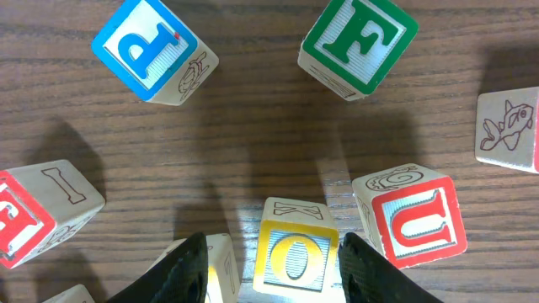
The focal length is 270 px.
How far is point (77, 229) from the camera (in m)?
0.13
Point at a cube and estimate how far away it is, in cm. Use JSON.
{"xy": [362, 34], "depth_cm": 9.2}
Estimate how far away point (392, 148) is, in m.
0.13
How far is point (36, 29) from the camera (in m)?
0.13
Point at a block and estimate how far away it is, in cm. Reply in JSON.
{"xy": [146, 45], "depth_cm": 9.6}
